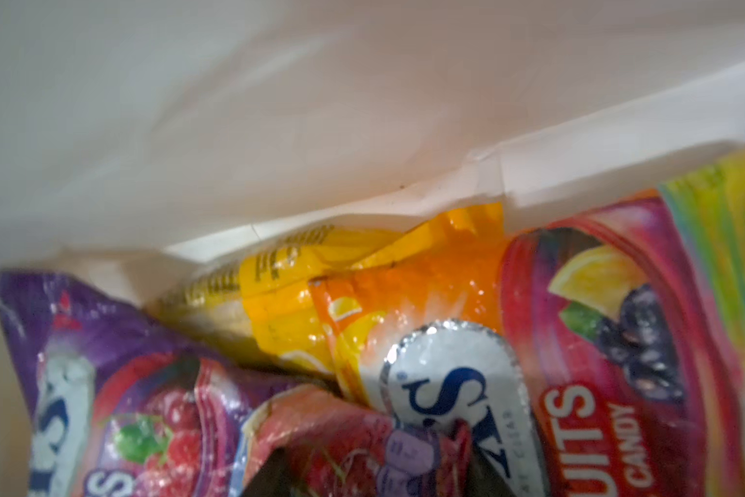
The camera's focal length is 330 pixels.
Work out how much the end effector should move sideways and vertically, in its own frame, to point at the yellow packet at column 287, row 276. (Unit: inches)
left by 1.2 in, up by 1.4 in
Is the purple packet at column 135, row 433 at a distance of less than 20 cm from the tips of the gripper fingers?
yes
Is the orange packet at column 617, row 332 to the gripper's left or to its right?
right
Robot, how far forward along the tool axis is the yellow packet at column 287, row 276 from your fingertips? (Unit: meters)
about 0.039 m
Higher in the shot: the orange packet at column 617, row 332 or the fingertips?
the orange packet at column 617, row 332
